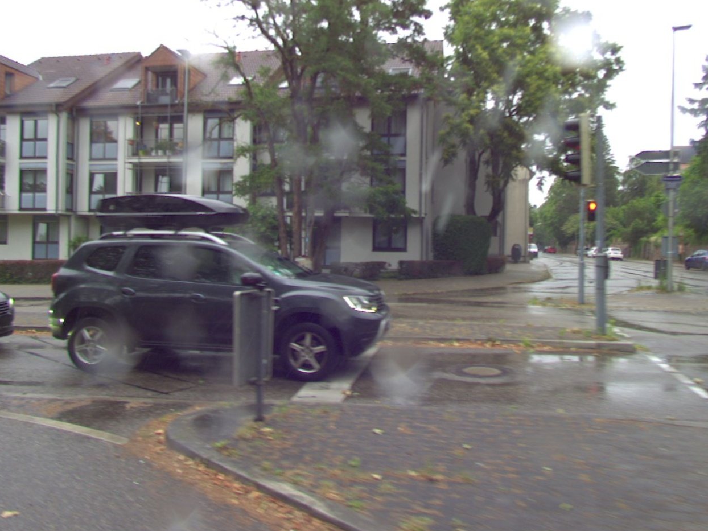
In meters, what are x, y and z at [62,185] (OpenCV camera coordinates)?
(-15.45, -4.10, 29.77)

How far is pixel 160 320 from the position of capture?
6594mm

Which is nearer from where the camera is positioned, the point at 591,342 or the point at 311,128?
the point at 591,342

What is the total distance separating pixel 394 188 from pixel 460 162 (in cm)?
1163

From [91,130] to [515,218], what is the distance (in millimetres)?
34319

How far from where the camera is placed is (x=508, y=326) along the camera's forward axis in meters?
9.75

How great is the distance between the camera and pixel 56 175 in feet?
96.7

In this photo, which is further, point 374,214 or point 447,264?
point 447,264

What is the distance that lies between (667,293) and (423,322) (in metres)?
13.2

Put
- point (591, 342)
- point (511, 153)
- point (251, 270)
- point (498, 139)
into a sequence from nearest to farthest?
point (251, 270) < point (591, 342) < point (498, 139) < point (511, 153)

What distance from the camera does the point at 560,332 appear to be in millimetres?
9243

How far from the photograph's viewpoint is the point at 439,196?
32.8 meters

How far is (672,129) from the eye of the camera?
20055mm

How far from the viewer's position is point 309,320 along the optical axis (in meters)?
6.62

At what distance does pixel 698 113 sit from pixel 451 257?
3265 centimetres

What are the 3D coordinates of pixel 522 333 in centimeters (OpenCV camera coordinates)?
(264, 104, 902)

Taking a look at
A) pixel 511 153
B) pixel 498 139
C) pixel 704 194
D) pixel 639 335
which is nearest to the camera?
pixel 639 335

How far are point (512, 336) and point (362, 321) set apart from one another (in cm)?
333

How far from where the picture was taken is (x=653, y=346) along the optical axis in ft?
27.8

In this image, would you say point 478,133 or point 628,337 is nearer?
point 628,337

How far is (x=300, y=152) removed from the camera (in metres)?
21.2

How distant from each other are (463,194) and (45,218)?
23.4 meters

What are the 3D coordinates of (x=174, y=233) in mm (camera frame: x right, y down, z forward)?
(-2528, -445, 7949)
